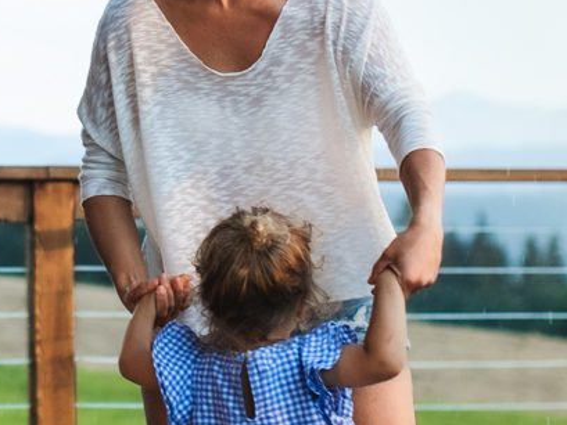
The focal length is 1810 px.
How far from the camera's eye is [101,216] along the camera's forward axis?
213cm

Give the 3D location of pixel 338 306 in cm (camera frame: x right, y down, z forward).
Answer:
(6, 10, 202)

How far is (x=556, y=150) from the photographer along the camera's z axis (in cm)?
2256

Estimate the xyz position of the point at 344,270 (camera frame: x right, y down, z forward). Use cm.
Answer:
(6, 6, 200)

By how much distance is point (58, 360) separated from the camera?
405 centimetres

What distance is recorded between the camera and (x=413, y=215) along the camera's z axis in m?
1.88

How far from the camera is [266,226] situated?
1.96 metres

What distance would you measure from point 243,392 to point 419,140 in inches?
13.1

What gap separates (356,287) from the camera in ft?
6.57

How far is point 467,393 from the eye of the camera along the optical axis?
72.7 ft

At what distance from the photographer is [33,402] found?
13.3 ft

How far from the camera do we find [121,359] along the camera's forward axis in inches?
82.7

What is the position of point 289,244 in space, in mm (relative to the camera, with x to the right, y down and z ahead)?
(4, 33, 1956)
